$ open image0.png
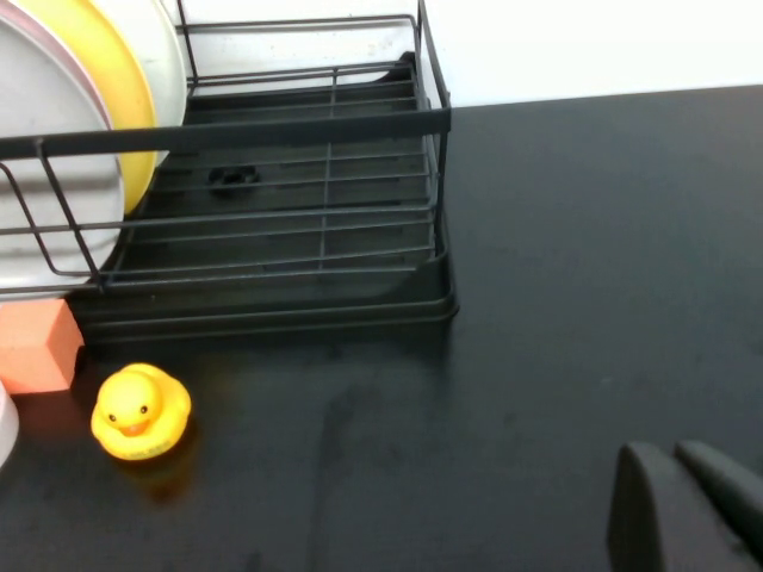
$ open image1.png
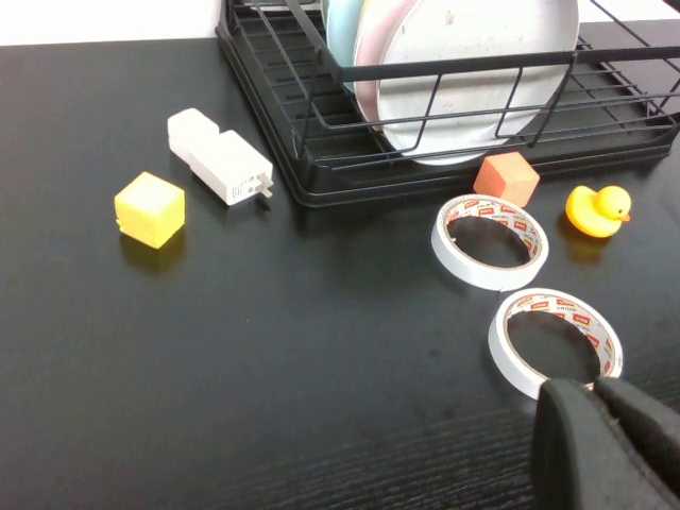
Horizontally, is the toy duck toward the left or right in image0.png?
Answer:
left
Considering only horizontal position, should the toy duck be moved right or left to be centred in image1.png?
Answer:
left
